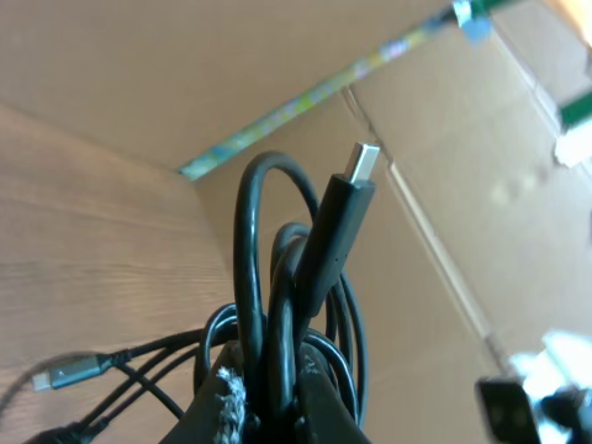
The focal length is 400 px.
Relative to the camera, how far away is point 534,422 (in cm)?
23.7

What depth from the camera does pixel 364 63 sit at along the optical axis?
2.914ft

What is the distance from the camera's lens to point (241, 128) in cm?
91.2

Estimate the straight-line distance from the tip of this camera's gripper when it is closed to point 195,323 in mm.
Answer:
671

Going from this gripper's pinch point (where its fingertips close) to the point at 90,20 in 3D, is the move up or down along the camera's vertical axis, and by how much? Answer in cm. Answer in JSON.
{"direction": "up", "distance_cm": 29.8}

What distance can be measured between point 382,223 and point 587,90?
439mm

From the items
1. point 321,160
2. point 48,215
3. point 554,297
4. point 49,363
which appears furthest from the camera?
point 321,160

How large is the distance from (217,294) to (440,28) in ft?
2.41

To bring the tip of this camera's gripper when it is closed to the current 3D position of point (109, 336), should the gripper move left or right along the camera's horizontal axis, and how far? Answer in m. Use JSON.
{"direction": "left", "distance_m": 0.247}

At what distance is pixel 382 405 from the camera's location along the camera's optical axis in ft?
2.63

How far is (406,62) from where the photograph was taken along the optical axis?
87.3 centimetres

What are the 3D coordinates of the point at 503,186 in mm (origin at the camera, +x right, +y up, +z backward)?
(395, 67, -780)

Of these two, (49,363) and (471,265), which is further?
(471,265)

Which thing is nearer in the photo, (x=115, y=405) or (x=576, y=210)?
(x=115, y=405)

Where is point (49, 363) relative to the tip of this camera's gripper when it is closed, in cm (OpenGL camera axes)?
(-27.1, -12.5, -33.8)

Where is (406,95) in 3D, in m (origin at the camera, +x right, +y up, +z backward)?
(0.233, 0.269, -0.863)

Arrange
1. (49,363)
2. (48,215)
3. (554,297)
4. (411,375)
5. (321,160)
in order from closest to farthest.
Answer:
(49,363) → (48,215) → (554,297) → (411,375) → (321,160)

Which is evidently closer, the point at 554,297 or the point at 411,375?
the point at 554,297

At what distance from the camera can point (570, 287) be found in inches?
28.66

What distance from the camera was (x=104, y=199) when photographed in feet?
2.16

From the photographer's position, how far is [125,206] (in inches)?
27.64

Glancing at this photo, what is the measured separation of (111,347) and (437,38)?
846 mm

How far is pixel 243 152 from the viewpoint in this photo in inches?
38.34

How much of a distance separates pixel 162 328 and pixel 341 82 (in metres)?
0.64

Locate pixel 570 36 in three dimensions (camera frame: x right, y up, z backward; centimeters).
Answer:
(51.4, 34.9, -77.0)

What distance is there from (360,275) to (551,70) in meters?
0.53

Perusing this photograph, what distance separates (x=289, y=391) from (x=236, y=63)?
2.342 ft
